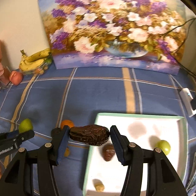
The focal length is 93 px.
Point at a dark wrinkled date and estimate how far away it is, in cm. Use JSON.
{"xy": [89, 136], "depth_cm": 10.1}
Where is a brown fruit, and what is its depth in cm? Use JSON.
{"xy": [108, 152], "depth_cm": 17.5}
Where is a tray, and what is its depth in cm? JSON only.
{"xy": [134, 115], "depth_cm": 20.9}
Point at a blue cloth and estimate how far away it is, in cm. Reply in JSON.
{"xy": [97, 93], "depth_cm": 28.2}
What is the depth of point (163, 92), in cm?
24.8
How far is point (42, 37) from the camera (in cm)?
31.1
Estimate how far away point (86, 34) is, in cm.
25.6
